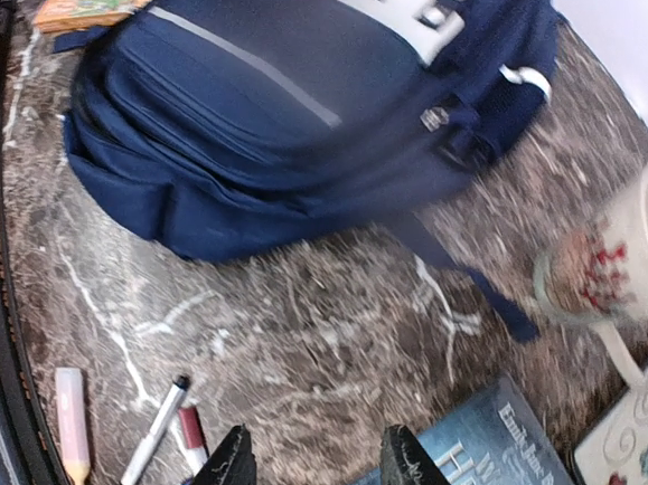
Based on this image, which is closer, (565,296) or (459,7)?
(565,296)

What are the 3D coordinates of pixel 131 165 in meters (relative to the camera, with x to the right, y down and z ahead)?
(-0.128, -0.052, 0.231)

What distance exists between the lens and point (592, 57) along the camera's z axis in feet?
1.24

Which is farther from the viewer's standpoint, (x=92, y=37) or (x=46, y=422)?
(x=92, y=37)

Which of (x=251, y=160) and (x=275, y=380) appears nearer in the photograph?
(x=251, y=160)

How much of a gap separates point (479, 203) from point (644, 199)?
15.1cm

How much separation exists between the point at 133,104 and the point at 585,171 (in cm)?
40.7

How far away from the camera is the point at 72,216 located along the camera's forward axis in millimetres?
284

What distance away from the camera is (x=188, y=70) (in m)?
0.24

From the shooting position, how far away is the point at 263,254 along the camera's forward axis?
281 millimetres

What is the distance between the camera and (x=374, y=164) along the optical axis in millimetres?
249

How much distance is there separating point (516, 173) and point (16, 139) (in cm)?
50.3

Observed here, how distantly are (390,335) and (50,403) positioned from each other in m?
0.28

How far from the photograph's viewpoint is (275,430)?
244 mm

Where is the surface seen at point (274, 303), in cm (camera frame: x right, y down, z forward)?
(-3.5, 4.4, 27.1)

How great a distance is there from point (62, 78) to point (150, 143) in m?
0.24

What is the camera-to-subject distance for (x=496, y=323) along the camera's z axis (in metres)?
0.27

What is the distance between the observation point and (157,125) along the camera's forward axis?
0.758 feet

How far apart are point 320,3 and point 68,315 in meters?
0.33

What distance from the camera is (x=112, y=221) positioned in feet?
0.93

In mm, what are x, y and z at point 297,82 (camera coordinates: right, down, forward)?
(-18, -106, 239)
